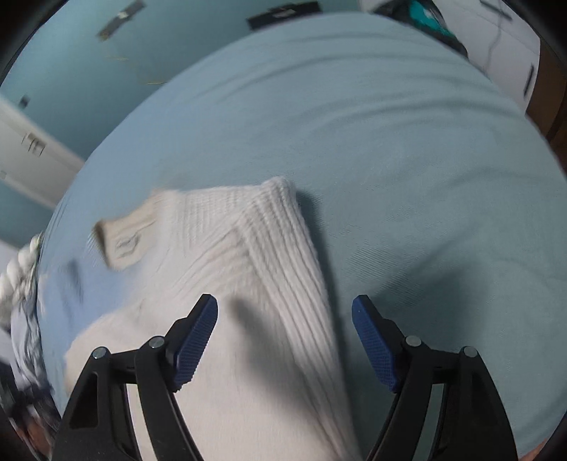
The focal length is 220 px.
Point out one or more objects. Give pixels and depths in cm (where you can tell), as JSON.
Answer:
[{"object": "teal bed sheet", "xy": [408, 142]}, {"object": "cream shoulder", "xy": [269, 255], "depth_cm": 16.4}]

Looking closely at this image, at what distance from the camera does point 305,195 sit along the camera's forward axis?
0.645ft

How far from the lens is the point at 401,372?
0.198 feet

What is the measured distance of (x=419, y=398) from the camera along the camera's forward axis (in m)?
0.043
